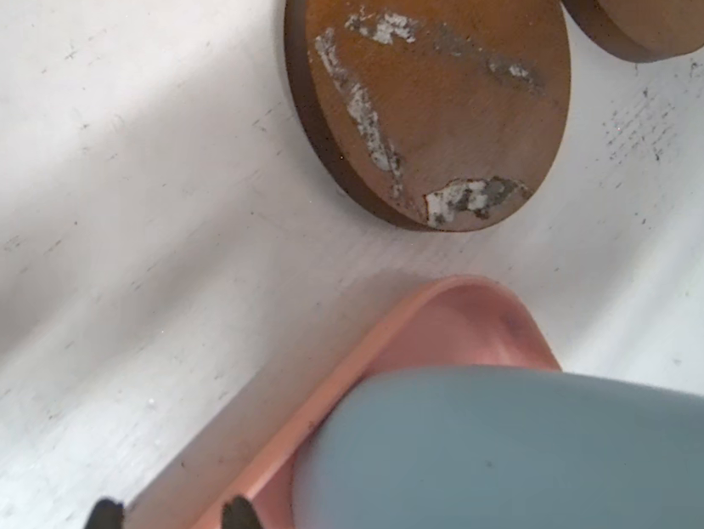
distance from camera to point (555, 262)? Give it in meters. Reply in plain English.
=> Roughly 0.241 meters.
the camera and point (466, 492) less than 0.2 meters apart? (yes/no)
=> yes
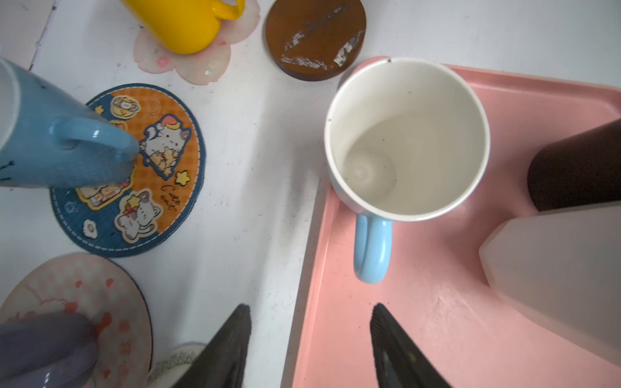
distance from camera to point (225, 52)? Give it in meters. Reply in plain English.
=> Roughly 0.249 meters.
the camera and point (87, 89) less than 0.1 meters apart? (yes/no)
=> no
